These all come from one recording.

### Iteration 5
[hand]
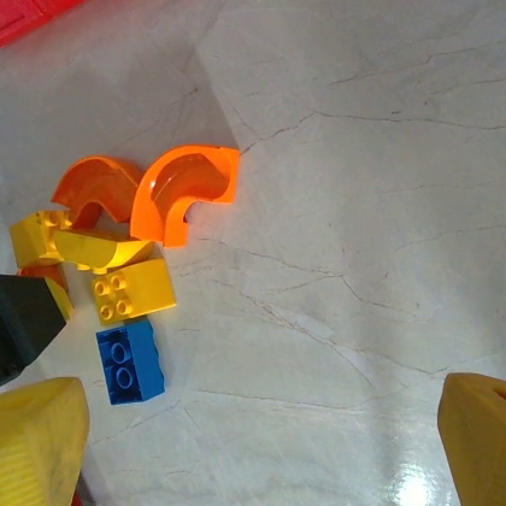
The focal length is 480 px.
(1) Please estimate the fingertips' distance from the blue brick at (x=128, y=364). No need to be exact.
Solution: 0.23m

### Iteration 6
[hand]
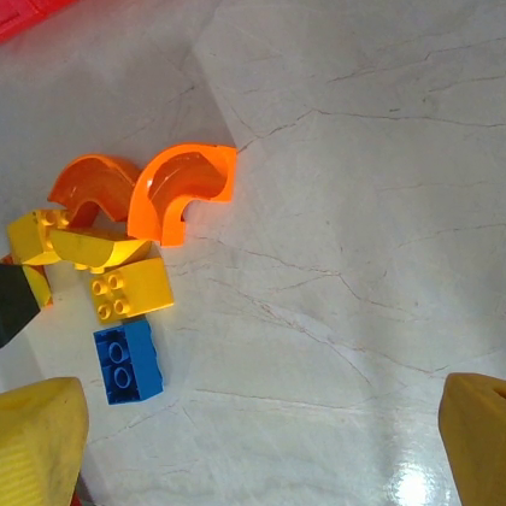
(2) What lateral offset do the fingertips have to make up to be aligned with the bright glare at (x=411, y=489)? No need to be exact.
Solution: right 0.07m
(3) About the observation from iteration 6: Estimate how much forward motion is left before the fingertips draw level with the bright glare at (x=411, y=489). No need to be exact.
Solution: 0.08m
